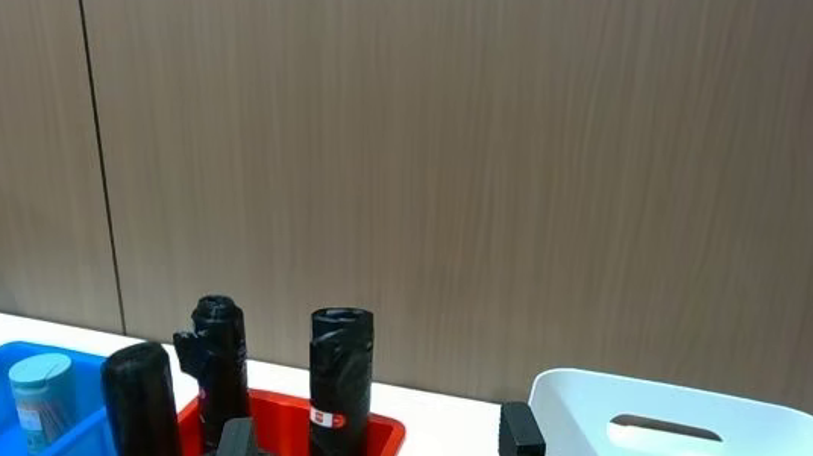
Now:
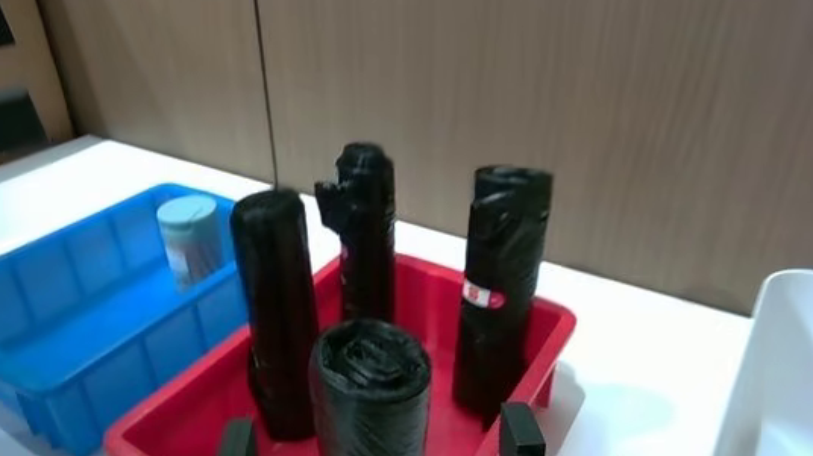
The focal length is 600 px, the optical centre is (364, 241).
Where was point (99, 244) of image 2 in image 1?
out of view
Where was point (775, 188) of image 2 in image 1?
[541, 306]
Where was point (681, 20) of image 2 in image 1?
[457, 186]
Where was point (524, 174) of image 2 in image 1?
[351, 314]
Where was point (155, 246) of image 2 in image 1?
[3, 407]
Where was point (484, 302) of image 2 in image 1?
[328, 423]
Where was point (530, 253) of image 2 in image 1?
[361, 378]
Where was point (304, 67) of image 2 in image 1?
[151, 225]
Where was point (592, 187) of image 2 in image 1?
[409, 316]
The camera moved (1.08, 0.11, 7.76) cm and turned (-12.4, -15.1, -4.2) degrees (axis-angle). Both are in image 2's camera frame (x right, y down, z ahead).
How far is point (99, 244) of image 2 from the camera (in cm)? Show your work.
In image 1: out of view, so can't triangulate
Depth by eye ≈ 52.8 cm
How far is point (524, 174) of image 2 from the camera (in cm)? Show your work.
In image 1: (351, 314)
Lens distortion: small
Corrected for the turn = (351, 314) rotated by (12.4, 15.1, 4.2) degrees = (512, 188)
Disparity in y = 188 - 174 = 14 px
Pixels from centre = 188 - 241 = -53 px
Depth = (focal length × move down - pixels from centre × move ahead) / disparity = (600 × 0.11 - (-53) × 7.76) / 14 = (66 - (-411.28)) / 14 = 477.28 / 14 = 34.1 cm
